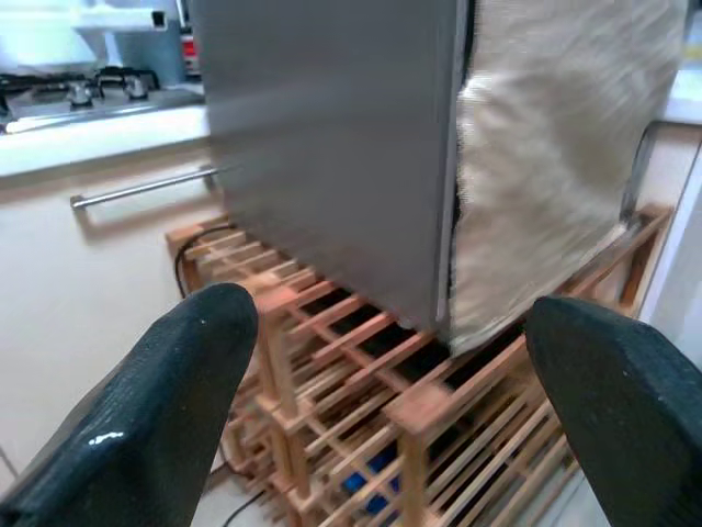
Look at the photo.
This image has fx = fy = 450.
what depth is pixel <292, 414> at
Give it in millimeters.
564 mm.
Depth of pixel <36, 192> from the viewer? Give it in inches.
20.7 in.
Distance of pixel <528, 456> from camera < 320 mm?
No.
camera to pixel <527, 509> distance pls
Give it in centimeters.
87.2 cm.
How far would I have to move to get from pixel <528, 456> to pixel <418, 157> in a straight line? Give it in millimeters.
584 mm.
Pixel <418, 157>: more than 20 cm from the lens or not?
Yes.
